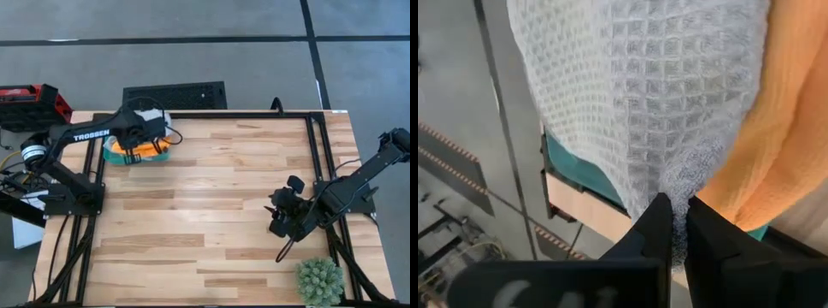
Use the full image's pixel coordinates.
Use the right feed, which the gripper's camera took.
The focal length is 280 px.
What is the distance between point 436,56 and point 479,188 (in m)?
1.494

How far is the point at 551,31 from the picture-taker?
0.159 m

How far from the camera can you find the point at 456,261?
3.980m

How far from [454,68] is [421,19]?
349 millimetres

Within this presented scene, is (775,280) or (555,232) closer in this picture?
(775,280)

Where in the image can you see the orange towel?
[799,128]

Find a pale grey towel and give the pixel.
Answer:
(645, 103)

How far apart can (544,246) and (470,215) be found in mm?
1461

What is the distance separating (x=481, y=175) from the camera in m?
2.940

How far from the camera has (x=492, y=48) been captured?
1745 millimetres

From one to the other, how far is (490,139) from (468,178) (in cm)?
101.5

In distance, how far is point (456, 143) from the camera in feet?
9.312

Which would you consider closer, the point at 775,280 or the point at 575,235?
the point at 775,280

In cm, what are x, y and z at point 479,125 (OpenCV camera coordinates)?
(-116.7, -23.5, 237.4)

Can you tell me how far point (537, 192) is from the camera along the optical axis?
8.120ft

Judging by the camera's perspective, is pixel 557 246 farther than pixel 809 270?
Yes

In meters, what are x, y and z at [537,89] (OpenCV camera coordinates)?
(-0.053, -0.040, 0.178)

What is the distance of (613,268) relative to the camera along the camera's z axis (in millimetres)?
35

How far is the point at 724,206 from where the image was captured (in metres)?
0.127
